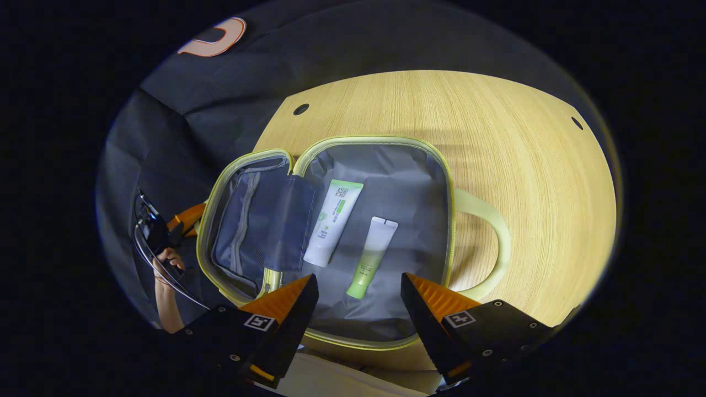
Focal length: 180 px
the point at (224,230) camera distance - 304 mm
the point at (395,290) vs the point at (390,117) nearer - the point at (395,290)
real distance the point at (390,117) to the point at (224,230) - 428 mm
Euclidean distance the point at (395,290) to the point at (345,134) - 321 mm
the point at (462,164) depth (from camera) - 224 mm
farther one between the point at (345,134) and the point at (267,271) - the point at (345,134)
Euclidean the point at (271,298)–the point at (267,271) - 128 mm
